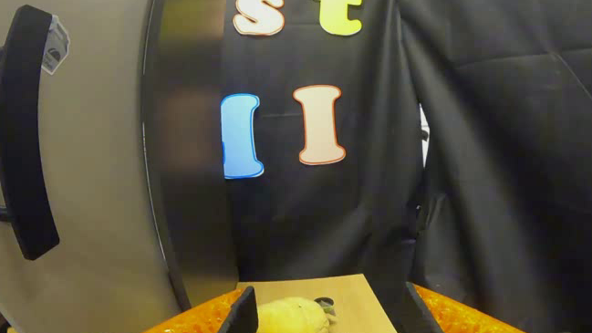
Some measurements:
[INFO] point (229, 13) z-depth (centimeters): 82.2
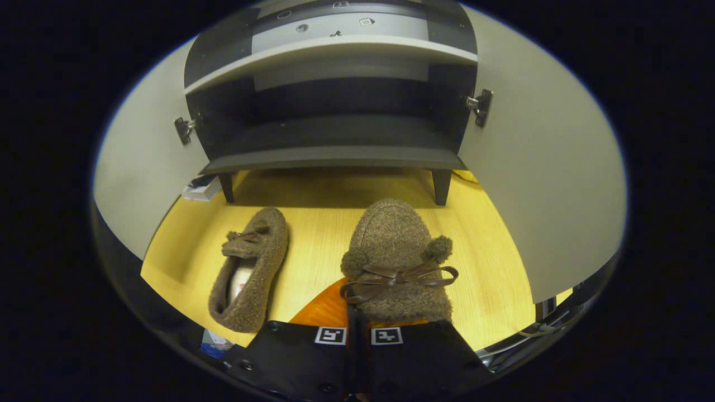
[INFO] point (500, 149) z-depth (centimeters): 13.9
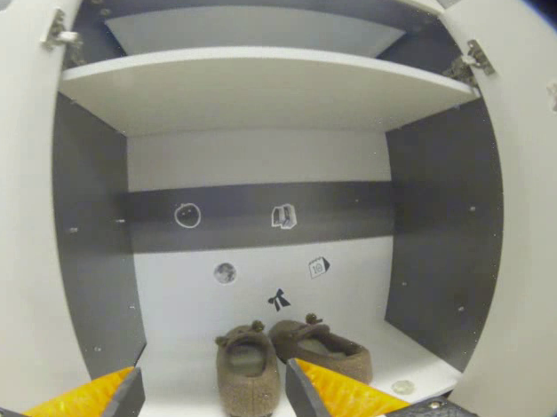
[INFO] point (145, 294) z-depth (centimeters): 47.0
